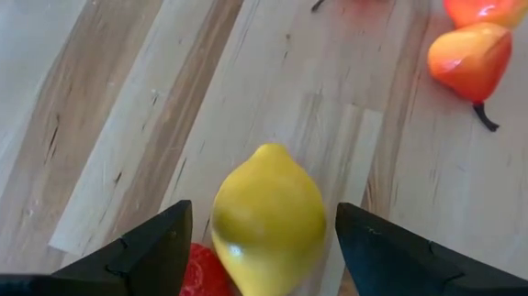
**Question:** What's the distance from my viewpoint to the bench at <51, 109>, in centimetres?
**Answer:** 15.5 cm.

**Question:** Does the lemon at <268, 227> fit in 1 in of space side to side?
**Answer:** No.

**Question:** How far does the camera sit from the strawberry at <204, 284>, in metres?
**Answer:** 0.104 m.

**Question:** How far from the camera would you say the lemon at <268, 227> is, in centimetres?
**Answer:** 9.6 cm.

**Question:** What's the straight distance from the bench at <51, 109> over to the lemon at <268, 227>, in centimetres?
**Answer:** 13.2 cm.

